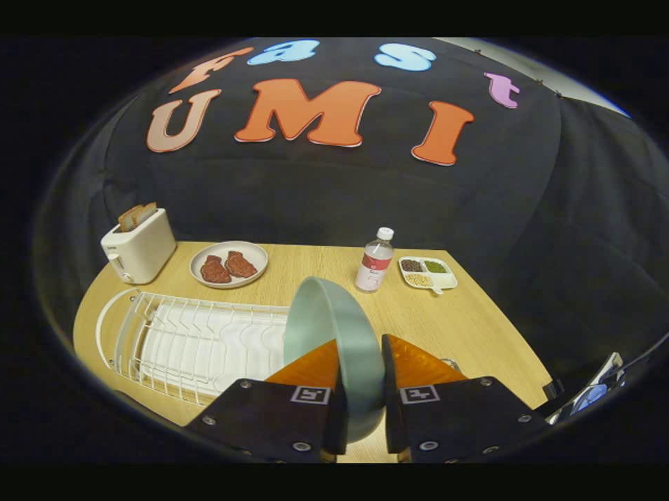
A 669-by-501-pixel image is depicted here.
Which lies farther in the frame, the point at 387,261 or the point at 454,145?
the point at 454,145

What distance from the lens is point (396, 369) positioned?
88mm

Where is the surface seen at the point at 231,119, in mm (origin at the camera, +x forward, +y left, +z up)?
(463, 284, 398)

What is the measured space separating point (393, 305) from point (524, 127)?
81.1cm

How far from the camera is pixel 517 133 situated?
0.472 m

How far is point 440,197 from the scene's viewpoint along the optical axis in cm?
64.4

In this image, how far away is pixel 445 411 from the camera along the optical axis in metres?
0.048

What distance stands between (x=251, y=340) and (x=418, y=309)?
0.358 metres

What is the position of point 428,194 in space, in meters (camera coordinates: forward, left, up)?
(0.636, -0.284, 0.200)

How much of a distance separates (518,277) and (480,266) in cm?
20.2

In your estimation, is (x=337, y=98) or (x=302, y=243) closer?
(x=337, y=98)

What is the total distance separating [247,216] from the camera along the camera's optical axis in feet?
2.145

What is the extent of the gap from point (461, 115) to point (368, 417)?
74.9 cm

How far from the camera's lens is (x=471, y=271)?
843 millimetres

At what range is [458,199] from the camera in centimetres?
64.6

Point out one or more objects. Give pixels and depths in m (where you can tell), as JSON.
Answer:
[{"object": "light wooden tabletop", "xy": [465, 327], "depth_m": 0.427}, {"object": "pale green round plate", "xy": [313, 314]}, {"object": "white wire dish rack", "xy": [200, 344]}, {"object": "clear plastic bottle", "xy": [375, 260]}, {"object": "grey round dish", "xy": [228, 264], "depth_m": 0.519}, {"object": "white toaster", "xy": [139, 247]}]

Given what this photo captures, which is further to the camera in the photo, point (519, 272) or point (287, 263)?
point (519, 272)

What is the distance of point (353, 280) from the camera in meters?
0.548
